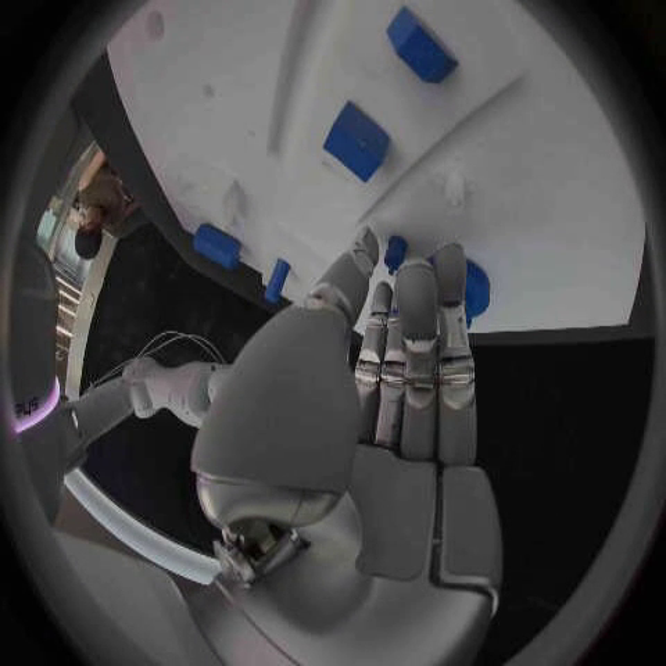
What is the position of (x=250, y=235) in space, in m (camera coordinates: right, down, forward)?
(-0.097, -0.090, 0.190)

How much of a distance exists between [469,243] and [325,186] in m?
0.09

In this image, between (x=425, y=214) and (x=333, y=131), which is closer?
(x=333, y=131)

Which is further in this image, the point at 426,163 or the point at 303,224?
the point at 303,224

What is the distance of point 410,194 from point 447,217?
0.02 m

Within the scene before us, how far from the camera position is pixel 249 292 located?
507mm

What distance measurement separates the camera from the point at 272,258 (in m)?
0.20

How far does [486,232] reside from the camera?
7.9cm

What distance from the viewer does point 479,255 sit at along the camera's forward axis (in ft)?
0.31

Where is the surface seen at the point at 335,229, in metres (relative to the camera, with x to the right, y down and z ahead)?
(0.000, -0.062, 0.132)

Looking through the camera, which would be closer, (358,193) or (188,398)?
(358,193)

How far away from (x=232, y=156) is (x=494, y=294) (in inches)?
8.29

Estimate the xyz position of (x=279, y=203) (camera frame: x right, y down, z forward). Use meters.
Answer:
(-0.043, -0.082, 0.129)

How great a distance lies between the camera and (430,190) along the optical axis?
3.07 inches

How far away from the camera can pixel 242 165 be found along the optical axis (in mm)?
104

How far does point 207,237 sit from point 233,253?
40mm

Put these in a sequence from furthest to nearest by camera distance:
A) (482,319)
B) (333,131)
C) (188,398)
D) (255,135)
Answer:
1. (188,398)
2. (482,319)
3. (255,135)
4. (333,131)

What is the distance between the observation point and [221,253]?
0.20 m

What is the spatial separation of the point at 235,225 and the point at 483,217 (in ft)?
0.75

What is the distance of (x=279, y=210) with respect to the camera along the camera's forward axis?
13.7cm

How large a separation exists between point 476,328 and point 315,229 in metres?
0.18

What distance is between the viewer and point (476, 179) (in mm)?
60

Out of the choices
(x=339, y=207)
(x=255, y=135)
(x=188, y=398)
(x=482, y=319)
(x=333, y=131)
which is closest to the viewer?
(x=333, y=131)
